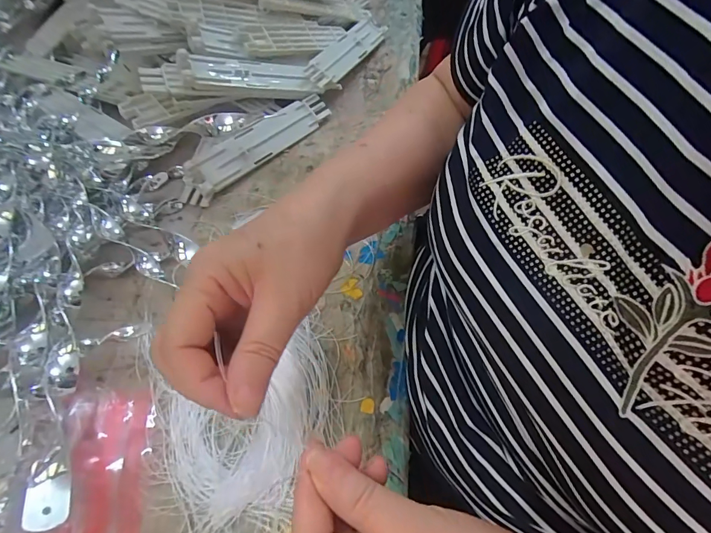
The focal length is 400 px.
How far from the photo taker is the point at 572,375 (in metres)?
0.18

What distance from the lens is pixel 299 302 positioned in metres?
0.19

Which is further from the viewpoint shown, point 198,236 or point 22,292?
point 198,236

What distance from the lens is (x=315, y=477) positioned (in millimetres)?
173

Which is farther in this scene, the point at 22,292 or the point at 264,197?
the point at 264,197

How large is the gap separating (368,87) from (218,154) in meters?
0.22

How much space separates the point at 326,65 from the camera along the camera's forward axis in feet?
1.57

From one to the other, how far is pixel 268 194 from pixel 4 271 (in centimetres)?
22.9

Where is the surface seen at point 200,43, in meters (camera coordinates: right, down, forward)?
(-0.168, -0.242, 0.429)

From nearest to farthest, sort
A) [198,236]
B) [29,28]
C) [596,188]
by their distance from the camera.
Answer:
[596,188], [198,236], [29,28]

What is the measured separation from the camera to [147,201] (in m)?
0.40

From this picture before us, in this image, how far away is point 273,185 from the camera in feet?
1.38

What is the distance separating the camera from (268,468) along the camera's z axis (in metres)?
0.28

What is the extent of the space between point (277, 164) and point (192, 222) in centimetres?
11.0

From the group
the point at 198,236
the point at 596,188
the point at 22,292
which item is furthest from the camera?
the point at 198,236

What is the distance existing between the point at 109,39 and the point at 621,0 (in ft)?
1.54

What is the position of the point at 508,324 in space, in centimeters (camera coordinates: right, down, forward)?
(7.7, 2.9, 20.0)

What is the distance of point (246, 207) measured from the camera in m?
0.41

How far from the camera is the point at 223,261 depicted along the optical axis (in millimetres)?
187

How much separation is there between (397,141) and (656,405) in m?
0.20

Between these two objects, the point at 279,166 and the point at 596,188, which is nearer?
the point at 596,188

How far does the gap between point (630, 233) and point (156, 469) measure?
1.064ft

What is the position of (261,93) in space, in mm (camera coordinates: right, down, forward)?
(-105, -193, 442)
